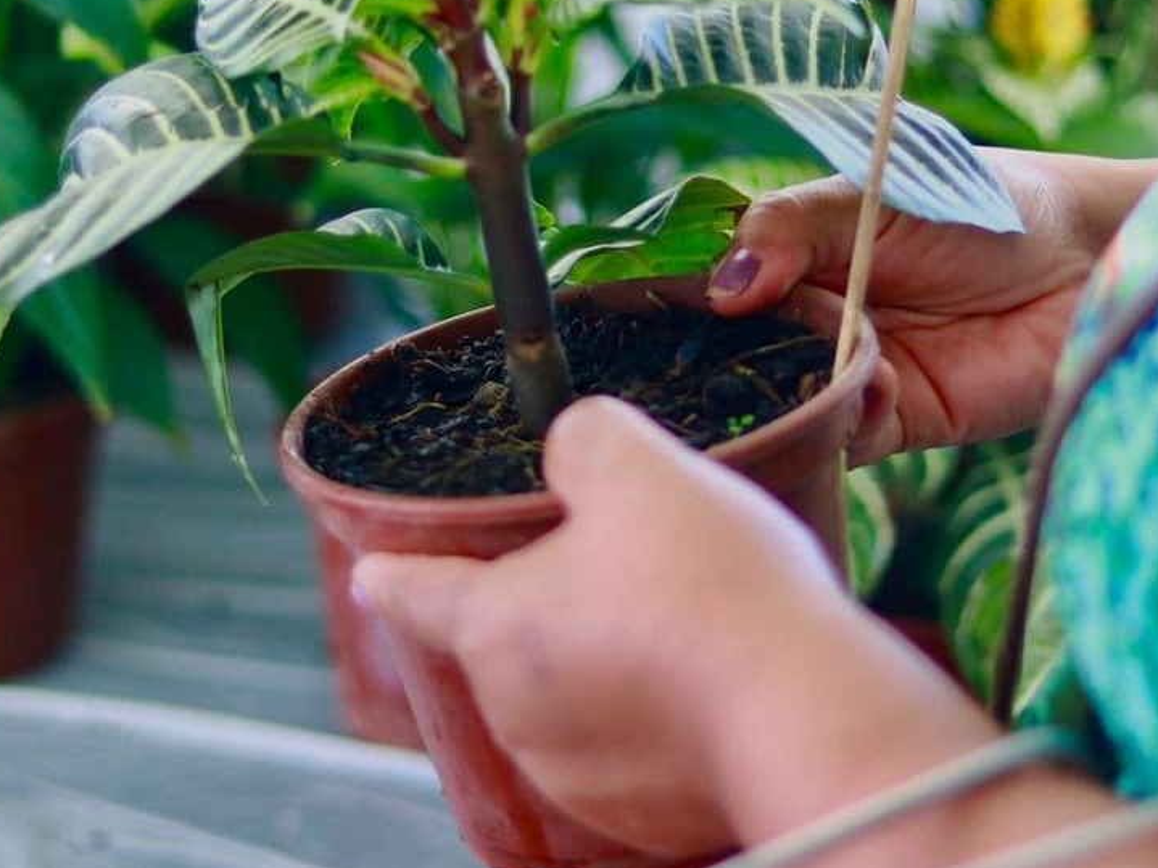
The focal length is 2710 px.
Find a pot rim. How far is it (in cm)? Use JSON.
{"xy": [545, 498], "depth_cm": 54.9}
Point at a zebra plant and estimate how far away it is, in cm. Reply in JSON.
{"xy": [461, 73], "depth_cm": 58.3}
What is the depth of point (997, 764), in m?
0.48
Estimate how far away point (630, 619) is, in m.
0.51
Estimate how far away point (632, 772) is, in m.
0.54
